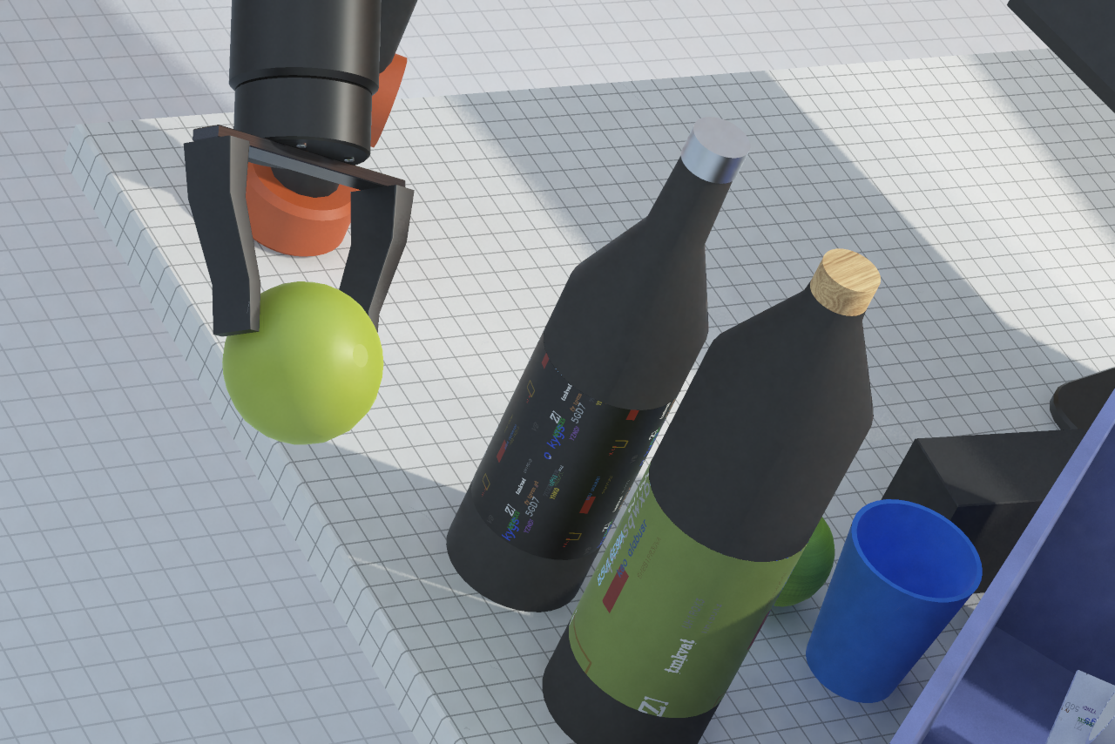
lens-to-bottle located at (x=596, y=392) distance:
7.7 feet
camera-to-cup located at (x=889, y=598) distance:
7.9 feet
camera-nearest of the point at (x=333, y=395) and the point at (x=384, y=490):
the point at (x=333, y=395)
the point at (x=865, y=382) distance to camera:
7.4 feet
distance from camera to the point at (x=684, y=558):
7.5 feet
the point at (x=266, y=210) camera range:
8.4 feet
